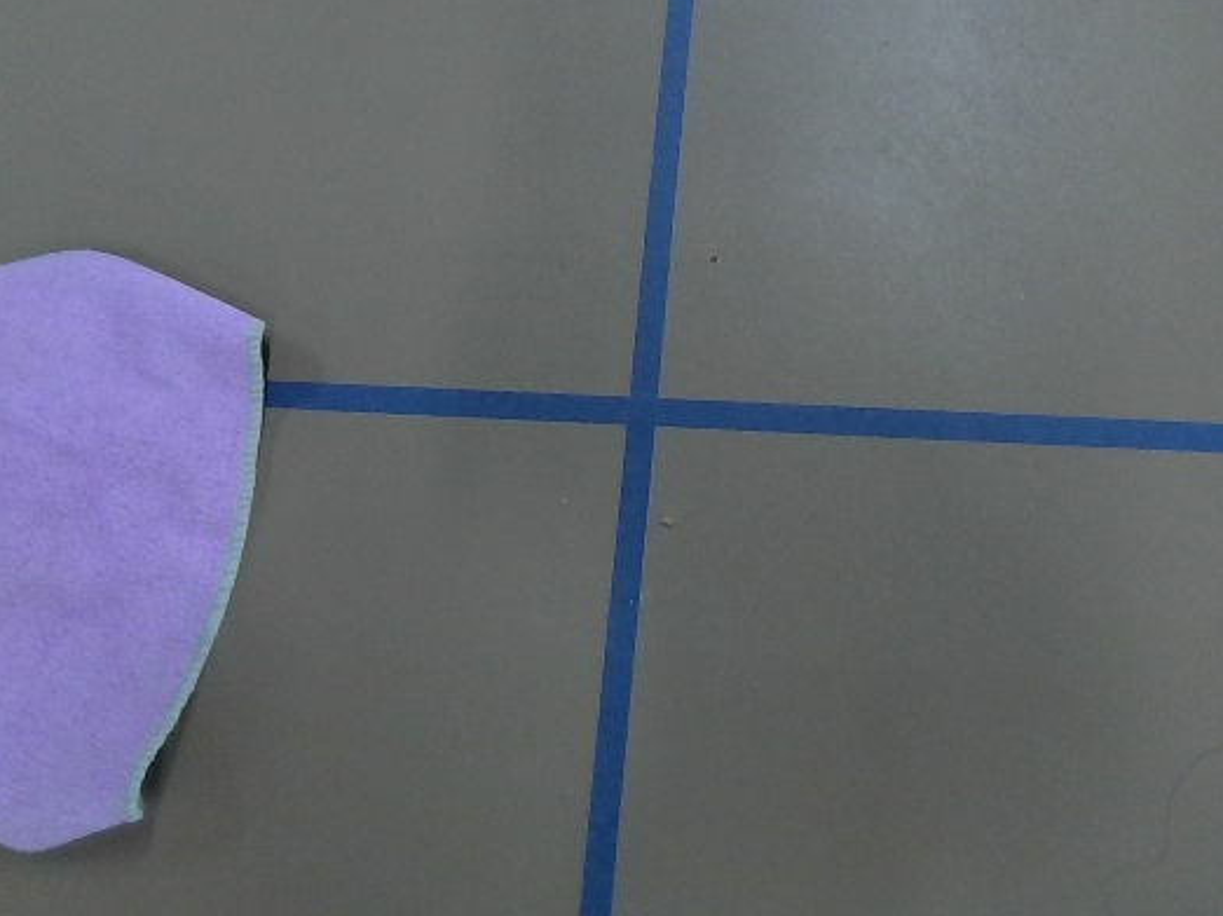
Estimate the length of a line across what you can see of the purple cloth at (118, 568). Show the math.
Actual size ~ 18.8 cm
Opposite edges: (118, 258), (118, 823)
Size in pixels = 823 - 258 = 565 px
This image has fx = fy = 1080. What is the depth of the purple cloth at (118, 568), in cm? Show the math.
Distance from the camera = focal length * actual size / size in pixels = 1080 * 18.8 / 565 = 35.9 cm
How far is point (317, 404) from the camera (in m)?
0.383
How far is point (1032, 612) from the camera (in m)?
0.348
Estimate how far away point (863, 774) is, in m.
0.340
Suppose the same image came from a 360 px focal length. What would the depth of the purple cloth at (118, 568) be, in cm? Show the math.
Distance from the camera = focal length * actual size / size in pixels = 360 * 18.8 / 565 = 12.0 cm
